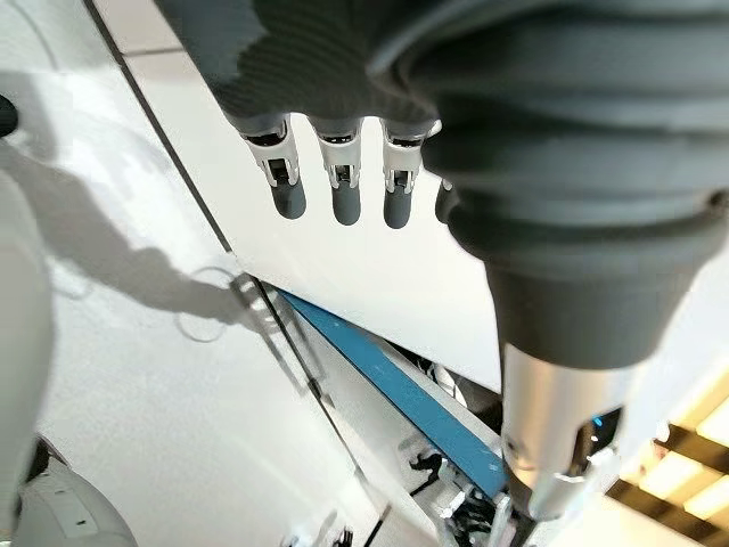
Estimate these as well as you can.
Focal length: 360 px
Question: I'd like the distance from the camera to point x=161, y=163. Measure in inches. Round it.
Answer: 28

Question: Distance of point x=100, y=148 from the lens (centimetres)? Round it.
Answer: 64

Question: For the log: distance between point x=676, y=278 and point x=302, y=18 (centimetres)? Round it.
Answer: 8

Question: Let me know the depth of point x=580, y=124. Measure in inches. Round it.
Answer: 2

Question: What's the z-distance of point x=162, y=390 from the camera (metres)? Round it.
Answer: 0.80

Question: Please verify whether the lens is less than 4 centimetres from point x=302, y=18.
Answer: no

